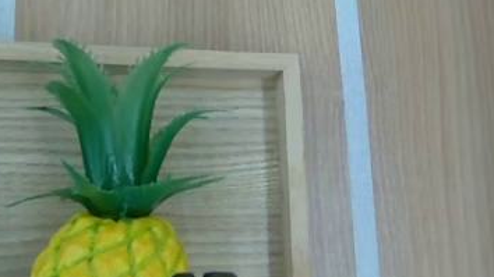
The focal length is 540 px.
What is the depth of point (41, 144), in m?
0.226
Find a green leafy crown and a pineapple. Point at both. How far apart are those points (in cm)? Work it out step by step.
Green leafy crown: pixel (119, 184), depth ≈ 18.8 cm
Pineapple: pixel (108, 260), depth ≈ 17.3 cm
Difference in the image plane ≈ 2.4 cm
Depth difference = 18.8 − 17.3 = 1.5 cm
Distance = √(difference in the image plane² + depth difference²) = √(2.4² + 1.5²) = 2.8 cm
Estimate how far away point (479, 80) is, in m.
0.288
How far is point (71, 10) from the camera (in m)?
0.247
